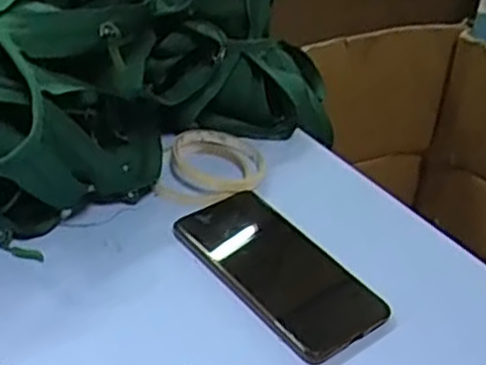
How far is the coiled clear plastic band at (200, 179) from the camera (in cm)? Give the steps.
Edge pixels: (160, 179), (264, 178)
Physical span ≈ 8.9 cm
Span in pixels = √((264 − 160)² + (179 − 178)²) = 104 px
Focal length ≈ 710 px
Depth = focal length × physical span / span in pixels = 710 × 8.9 / 104 = 60.8 cm
